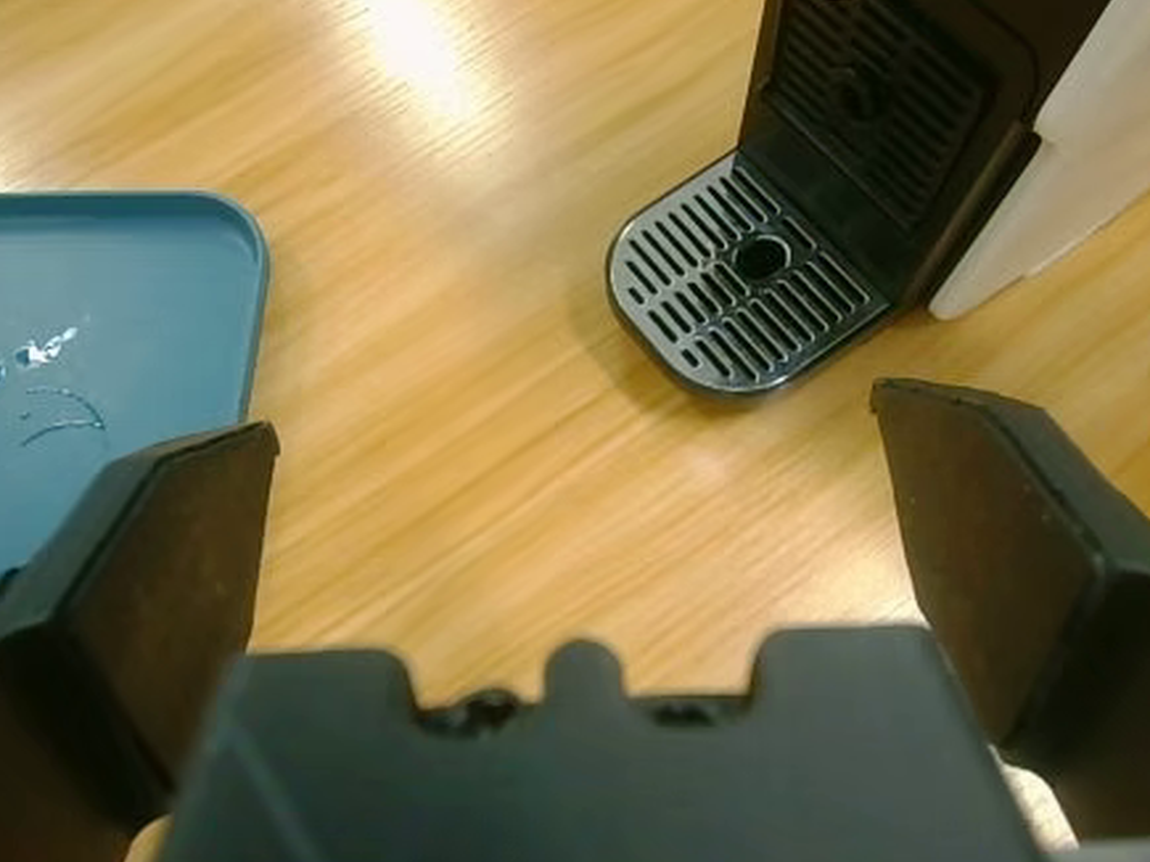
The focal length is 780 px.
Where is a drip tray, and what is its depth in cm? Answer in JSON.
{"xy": [728, 284], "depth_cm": 27.3}
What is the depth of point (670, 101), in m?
0.330
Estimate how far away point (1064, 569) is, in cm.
7.8
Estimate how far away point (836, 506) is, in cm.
27.1
